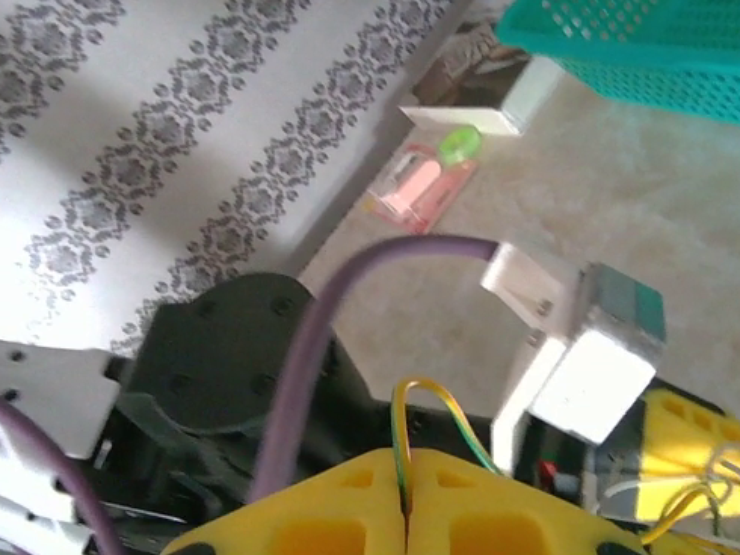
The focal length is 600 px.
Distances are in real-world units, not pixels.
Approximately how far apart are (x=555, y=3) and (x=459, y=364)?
29.8 cm

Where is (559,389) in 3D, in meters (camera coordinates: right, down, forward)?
(0.056, 0.033, 0.174)

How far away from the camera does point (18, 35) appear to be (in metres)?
0.562

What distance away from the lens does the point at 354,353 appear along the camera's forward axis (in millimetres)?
544

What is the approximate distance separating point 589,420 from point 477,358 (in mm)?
260

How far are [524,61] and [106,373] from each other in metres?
0.443

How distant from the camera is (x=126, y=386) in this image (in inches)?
7.30

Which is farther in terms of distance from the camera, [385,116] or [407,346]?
[385,116]

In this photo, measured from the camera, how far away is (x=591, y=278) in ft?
0.583

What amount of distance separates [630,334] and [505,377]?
257 mm

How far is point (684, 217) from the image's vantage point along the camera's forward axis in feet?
1.230

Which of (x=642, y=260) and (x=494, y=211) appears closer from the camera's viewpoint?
(x=642, y=260)

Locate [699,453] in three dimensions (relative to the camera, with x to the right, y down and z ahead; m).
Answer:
(0.120, 0.064, 0.212)

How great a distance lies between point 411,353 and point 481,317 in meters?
0.069

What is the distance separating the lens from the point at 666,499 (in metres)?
0.211

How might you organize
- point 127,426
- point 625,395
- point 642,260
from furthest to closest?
point 642,260 → point 127,426 → point 625,395

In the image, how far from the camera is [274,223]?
2.409 ft

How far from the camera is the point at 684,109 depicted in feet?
1.317

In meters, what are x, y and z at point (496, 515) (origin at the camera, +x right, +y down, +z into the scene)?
(0.015, 0.028, 0.071)

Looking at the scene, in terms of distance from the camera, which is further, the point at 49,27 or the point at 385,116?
the point at 385,116

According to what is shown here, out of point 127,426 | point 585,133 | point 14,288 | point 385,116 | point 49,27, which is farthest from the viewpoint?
point 385,116

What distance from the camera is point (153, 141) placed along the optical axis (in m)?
0.644

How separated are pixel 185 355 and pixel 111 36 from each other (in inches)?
20.71
